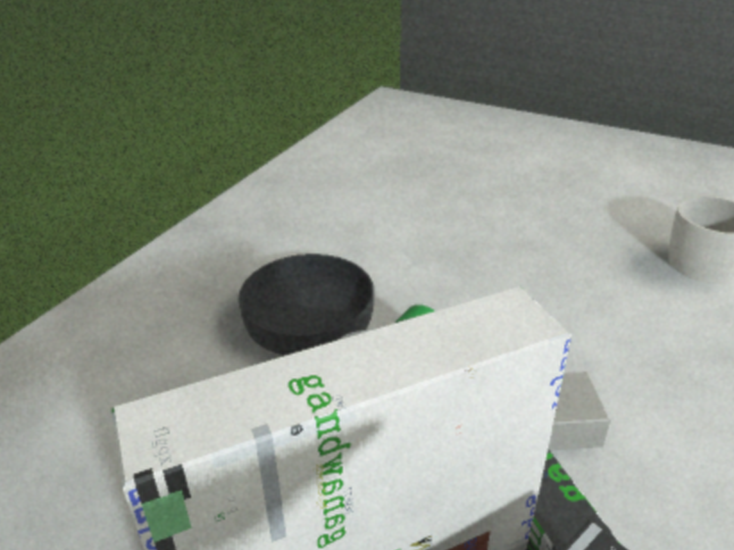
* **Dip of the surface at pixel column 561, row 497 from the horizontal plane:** 0 degrees
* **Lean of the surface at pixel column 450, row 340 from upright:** 90 degrees
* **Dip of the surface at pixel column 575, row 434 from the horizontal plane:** 90 degrees
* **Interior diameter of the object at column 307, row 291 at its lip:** 85 millimetres
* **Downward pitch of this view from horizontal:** 36 degrees
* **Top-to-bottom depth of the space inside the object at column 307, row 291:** 15 millimetres
